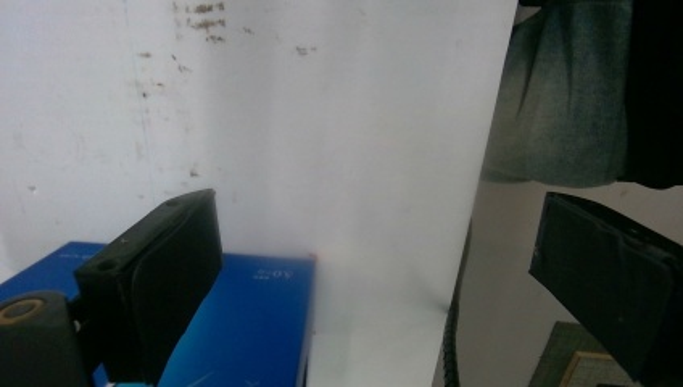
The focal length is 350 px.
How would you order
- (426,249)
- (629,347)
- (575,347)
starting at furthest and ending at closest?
1. (575,347)
2. (426,249)
3. (629,347)

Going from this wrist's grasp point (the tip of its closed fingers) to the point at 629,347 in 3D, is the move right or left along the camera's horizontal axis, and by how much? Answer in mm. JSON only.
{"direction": "right", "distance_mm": 48}

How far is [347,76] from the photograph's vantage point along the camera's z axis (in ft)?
0.932

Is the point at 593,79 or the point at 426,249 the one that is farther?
the point at 593,79

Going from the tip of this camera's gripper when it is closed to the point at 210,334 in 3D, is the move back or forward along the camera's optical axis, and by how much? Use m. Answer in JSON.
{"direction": "forward", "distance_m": 0.140}

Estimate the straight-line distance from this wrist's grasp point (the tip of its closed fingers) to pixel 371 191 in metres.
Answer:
0.207

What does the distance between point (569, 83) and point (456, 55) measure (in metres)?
0.191

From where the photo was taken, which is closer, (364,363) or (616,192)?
(364,363)

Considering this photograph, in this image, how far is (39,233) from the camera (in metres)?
0.341

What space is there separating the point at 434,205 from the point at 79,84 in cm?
32.2

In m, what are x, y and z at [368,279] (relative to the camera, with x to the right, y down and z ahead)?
(0.026, 0.087, 0.354)

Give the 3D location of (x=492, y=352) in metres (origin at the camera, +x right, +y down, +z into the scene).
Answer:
(0.529, 0.558, 1.225)

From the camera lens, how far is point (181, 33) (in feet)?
0.896

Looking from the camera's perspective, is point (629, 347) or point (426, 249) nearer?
point (629, 347)

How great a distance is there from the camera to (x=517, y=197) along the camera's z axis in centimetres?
100.9

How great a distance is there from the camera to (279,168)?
0.313m

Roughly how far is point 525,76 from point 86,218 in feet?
1.596

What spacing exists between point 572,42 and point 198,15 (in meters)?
0.382

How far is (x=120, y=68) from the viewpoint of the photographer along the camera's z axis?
11.15 inches

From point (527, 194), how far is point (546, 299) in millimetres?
397

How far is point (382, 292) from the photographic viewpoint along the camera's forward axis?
0.359 metres

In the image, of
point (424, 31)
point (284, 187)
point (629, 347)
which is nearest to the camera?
point (629, 347)

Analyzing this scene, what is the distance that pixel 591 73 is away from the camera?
37.5 centimetres

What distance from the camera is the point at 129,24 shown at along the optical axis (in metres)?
0.272

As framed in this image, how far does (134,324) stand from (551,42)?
470 mm

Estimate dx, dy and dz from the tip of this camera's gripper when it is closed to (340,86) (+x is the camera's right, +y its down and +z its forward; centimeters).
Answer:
(-1.1, -9.6, 17.4)

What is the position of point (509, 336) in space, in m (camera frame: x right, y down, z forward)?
(0.579, 0.491, 1.199)
